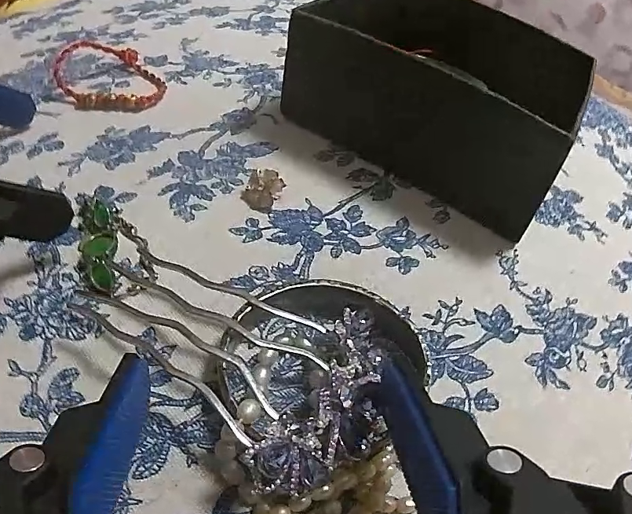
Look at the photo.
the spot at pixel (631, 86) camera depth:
1.68 m
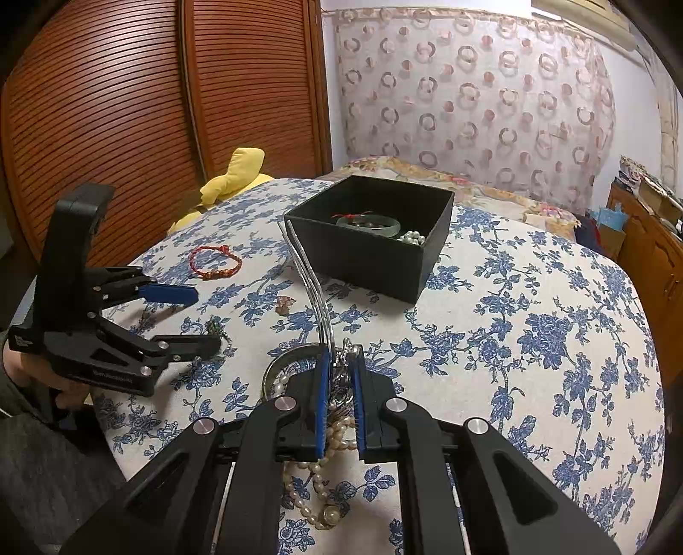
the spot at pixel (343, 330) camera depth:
0.20 m
